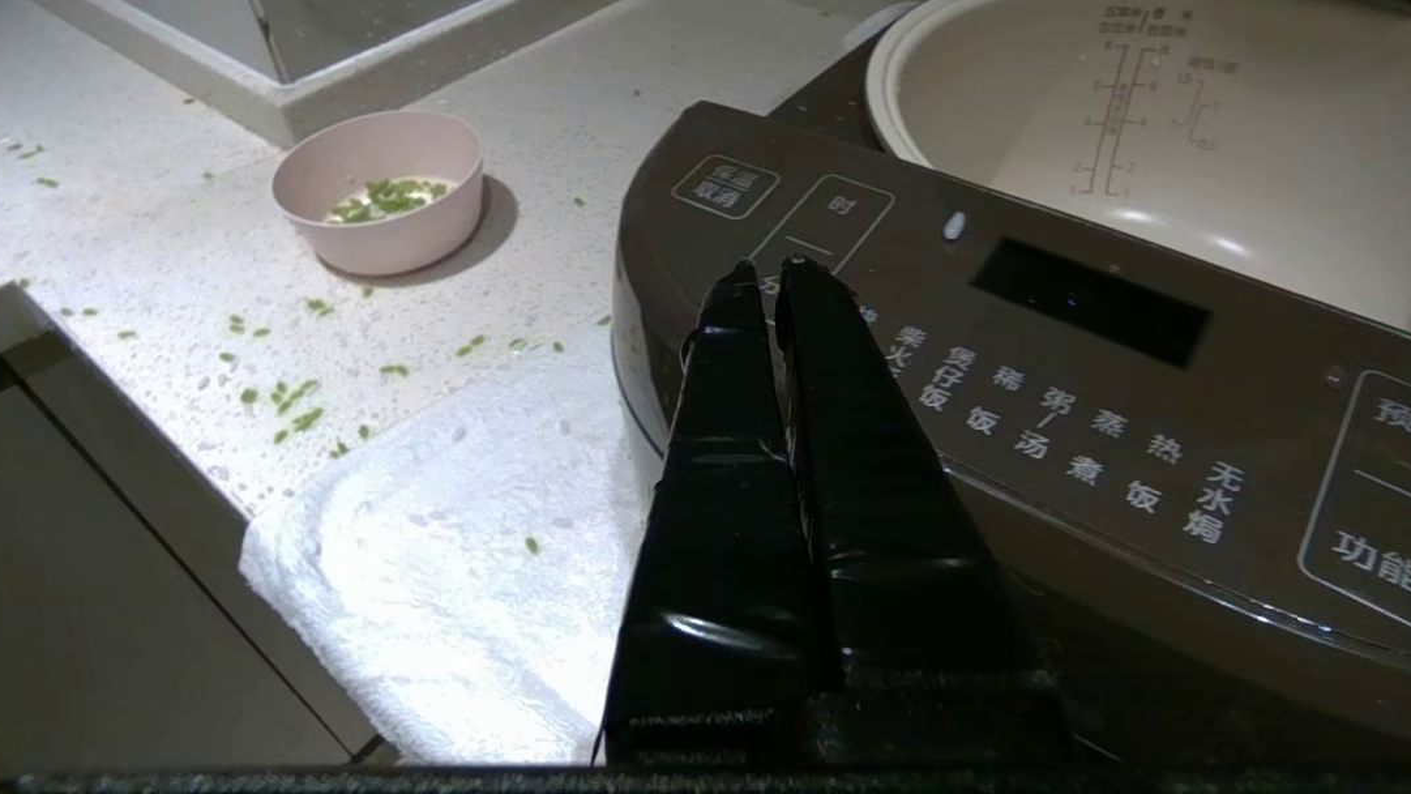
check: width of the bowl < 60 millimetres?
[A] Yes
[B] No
B
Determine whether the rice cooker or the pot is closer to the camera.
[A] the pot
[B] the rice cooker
B
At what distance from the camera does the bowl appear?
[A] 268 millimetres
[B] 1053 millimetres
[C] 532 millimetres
C
